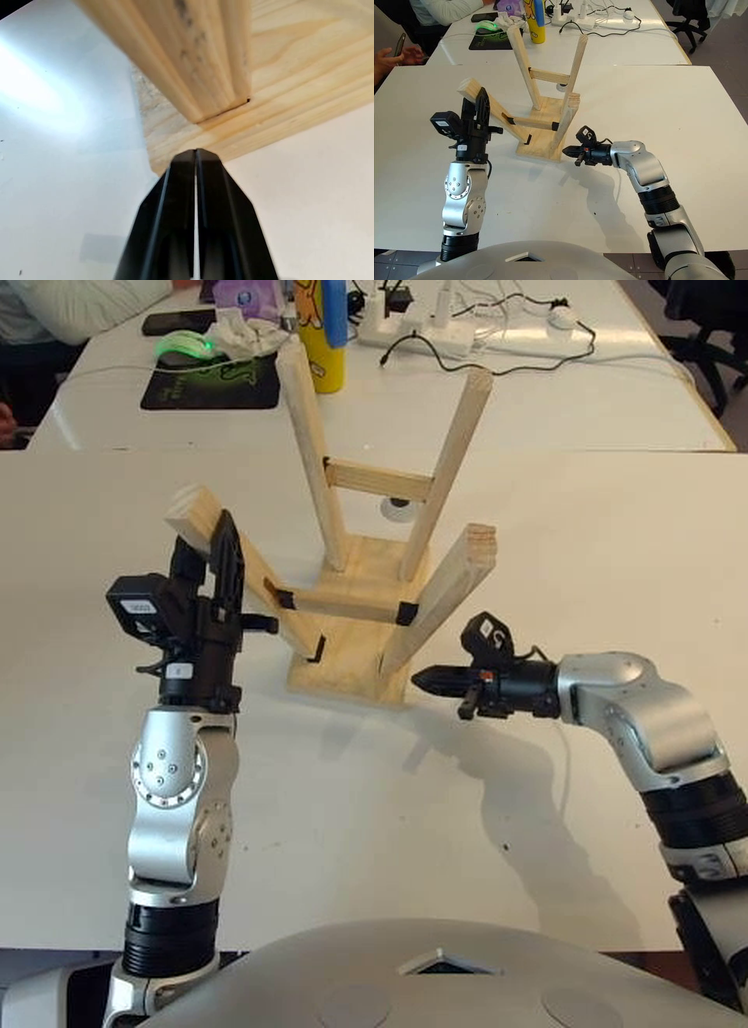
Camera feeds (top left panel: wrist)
- Which sits closer to the camera, the pale wooden seat board at pixel (304, 69) or pixel (344, 248), in this frame?
- It looks like pixel (344, 248) is nearer.
- Of pixel (312, 68) and pixel (317, 226), which one is farther from the camera?
- I'd go with pixel (312, 68).
- how far the pale wooden seat board at pixel (304, 69) from pixel (317, 226)
- Roughly 0.101 metres.
- Say the depth of pixel (300, 125).
- Close to 0.115 metres.
- How much distance lies between pixel (312, 68) and pixel (323, 111), point to point?
- roughly 0.032 metres
- Pixel (95, 158) and pixel (300, 125): distance?
- About 0.154 metres apart.
- What is the depth value of pixel (140, 146)?
- That's 0.137 metres.
- What's the depth of pixel (95, 158) in this frame?
- I'd say 0.146 metres.
